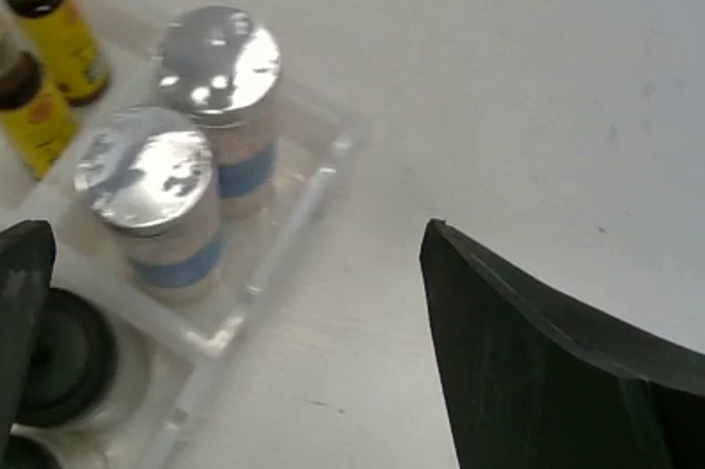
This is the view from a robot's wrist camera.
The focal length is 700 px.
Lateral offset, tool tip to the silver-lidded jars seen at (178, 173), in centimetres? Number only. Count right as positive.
-3.1
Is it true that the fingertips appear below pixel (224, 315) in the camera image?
no
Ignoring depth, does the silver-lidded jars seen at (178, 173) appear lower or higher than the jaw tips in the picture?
higher
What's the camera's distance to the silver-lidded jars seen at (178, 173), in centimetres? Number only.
29.4
